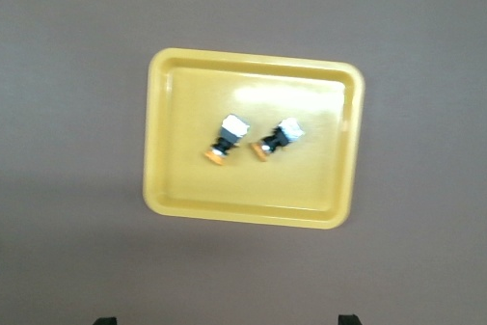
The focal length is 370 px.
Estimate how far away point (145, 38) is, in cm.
60.0
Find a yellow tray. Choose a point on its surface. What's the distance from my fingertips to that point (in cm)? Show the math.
Where the fingertips would meet: pixel (228, 322), depth: about 16.4 cm
Yellow tray: pixel (301, 189), depth: about 62.9 cm
Ahead = object depth - fingertip depth = 62.9 - 16.4 = 46.5 cm
Right of the fingertips: about 9.2 cm
Down from the fingertips: about -5.5 cm
Distance = sqrt(ahead^2 + right^2 + down^2) = sqrt(46.5^2 + 9.2^2 + (-5.5)^2) = 47.7 cm
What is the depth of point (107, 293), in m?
0.660
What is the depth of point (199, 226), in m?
0.640
